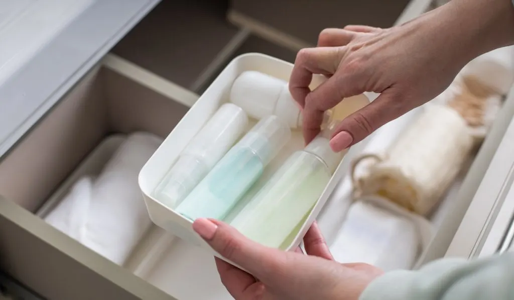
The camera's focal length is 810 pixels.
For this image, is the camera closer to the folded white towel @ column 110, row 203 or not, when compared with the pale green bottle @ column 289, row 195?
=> Nope.
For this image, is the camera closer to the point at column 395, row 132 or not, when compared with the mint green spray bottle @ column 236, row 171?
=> Nope.
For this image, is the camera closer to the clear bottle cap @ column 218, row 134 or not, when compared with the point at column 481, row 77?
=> Yep.
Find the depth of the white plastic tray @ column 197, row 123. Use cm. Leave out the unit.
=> 59.8
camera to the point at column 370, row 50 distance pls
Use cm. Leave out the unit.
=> 57.7
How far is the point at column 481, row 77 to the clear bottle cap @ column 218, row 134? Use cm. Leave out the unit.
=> 29.6
